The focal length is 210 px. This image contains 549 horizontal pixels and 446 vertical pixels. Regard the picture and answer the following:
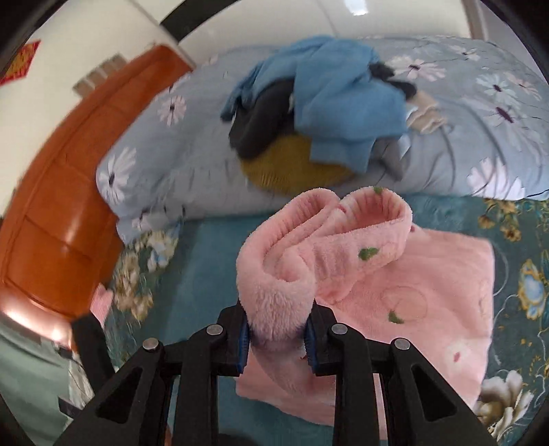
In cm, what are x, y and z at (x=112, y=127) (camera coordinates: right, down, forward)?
(-69.1, -47.0, 62.2)

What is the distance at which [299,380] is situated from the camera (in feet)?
0.323

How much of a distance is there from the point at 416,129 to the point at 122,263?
37.49 inches

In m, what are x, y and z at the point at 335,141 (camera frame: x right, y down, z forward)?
(0.084, -0.128, 0.257)

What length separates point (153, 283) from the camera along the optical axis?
0.519 meters

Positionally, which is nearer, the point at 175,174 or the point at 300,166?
the point at 300,166

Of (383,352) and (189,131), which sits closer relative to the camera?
(383,352)

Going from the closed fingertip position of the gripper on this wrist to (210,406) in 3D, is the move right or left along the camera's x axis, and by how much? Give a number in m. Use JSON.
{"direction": "left", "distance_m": 0.019}

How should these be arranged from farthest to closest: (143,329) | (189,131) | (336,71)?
(189,131), (143,329), (336,71)

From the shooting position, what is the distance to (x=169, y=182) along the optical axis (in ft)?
1.635

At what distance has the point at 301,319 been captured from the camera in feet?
0.303

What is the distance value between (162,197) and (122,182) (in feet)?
0.641

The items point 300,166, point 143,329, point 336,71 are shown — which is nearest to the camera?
point 336,71

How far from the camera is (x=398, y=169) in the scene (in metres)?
0.262

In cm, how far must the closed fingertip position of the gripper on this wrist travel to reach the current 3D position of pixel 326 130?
22.5

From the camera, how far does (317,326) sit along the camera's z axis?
86mm

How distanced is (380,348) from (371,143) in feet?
0.821

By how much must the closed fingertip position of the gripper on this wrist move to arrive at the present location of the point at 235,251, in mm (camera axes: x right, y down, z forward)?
(-76, -6, 288)

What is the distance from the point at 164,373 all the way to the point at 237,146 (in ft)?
1.092

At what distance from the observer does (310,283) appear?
0.092m

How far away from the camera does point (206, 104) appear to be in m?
0.657

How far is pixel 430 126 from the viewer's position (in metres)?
0.243

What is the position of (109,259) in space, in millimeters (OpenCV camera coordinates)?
(-642, 94, 645)

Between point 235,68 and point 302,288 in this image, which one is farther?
point 235,68

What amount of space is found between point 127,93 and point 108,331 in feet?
3.413

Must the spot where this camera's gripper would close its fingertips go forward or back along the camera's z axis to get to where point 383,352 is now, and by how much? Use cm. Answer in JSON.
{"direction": "back", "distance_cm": 6.0}

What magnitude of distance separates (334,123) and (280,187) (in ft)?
0.437
